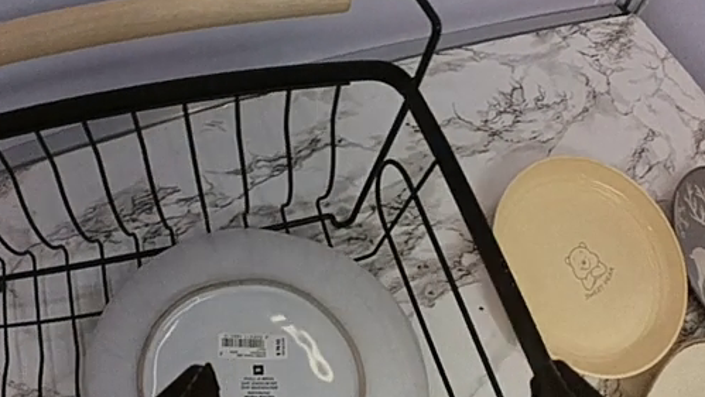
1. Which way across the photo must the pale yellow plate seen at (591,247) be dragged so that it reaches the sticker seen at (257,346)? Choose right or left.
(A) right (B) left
(B)
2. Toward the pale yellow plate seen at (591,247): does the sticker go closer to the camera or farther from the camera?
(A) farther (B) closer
(A)
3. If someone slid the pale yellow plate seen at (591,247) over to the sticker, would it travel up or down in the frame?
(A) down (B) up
(A)
